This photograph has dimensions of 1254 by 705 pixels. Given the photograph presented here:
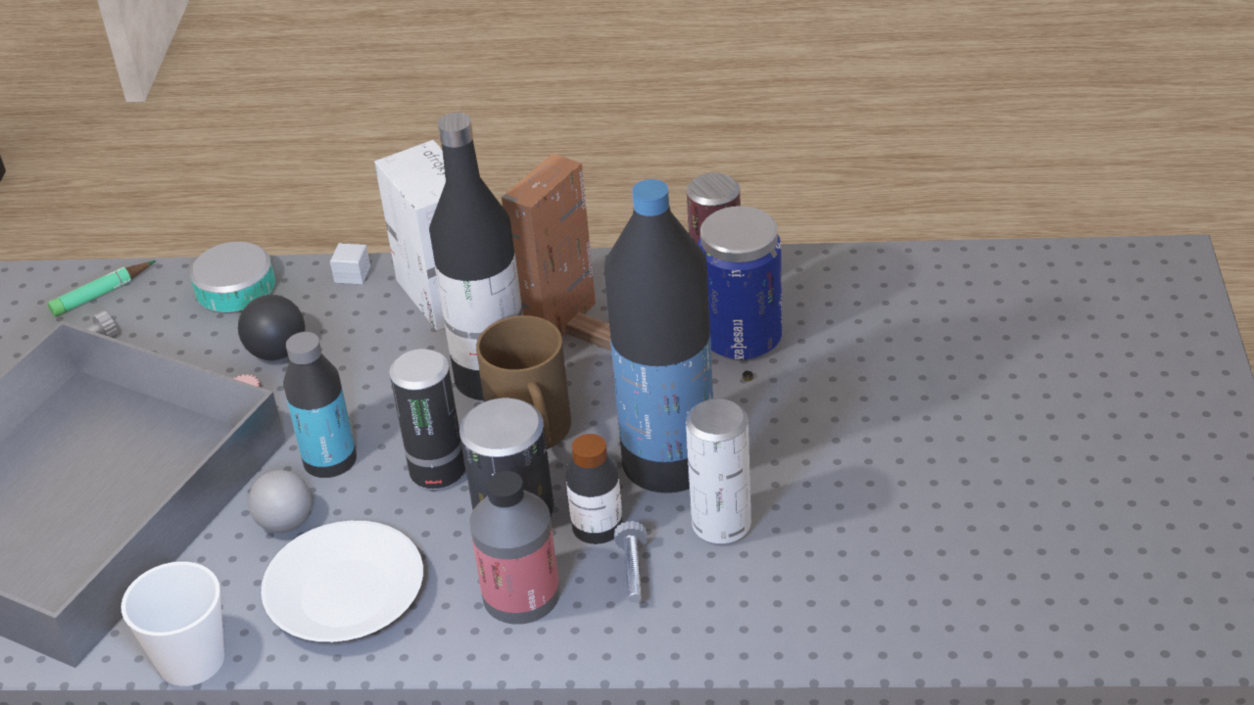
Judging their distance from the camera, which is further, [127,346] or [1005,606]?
[127,346]

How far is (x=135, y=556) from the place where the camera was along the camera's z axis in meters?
1.622

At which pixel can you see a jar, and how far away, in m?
(743, 281), 1.763 m

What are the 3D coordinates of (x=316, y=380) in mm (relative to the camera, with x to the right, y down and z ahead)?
(-280, 25, 1677)

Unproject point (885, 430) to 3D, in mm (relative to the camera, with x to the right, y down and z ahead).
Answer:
(243, 73, 1746)

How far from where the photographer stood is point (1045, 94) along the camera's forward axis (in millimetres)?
3372

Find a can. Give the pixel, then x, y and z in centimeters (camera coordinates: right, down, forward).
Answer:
(427, 418), at (-17.9, 5.9, 166.1)

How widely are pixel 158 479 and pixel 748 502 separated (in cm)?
56.5

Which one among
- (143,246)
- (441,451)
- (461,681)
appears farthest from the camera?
(143,246)

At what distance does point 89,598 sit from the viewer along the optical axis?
1580 mm

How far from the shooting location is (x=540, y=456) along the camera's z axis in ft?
5.339

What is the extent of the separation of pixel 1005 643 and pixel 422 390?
54.6cm

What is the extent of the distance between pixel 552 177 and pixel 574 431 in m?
0.245

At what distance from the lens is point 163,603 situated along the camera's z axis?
5.174 feet

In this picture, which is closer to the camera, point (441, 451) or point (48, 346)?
point (441, 451)

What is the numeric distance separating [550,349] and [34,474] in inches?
19.98

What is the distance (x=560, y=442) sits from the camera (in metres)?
1.762

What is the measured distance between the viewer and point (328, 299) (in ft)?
6.400

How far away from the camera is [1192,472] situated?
5.506ft
